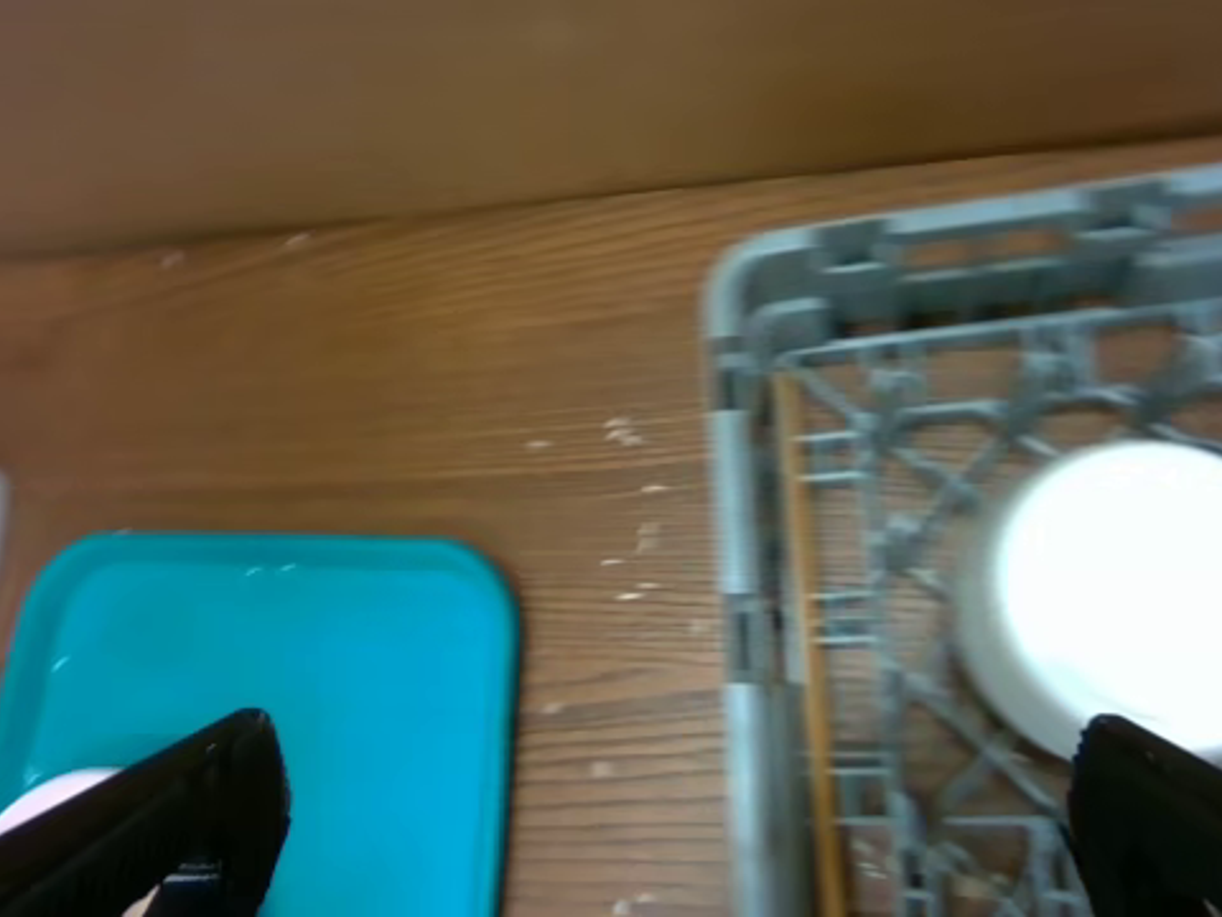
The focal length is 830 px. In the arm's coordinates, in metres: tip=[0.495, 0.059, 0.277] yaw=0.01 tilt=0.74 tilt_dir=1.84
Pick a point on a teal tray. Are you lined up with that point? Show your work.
Teal tray: pixel (339, 632)
Going straight down, the gripper lands at: (824, 713)
Offset right in the picture ≈ -0.246 m
Offset up in the picture ≈ 0.036 m
Picture right, in the arm's axes = (cos(yaw), sin(yaw)) = (cos(0.01), sin(0.01)) = (1.000, 0.010)
Picture up, in the arm's axes = (-sin(yaw), cos(yaw)) = (-0.010, 1.000)
Move = offset right × picture right + offset up × picture up = -0.246 × (1.000, 0.010) + 0.036 × (-0.010, 1.000) = (-0.246, 0.034) m
Target = tip + move = (0.495, 0.059) + (-0.246, 0.034) = (0.249, 0.093) m
Length of the move = √((-0.246)² + 0.034²) = 0.248 m
Lined up (within 0.02 m)? 0.248 ≥ 0.02, so no
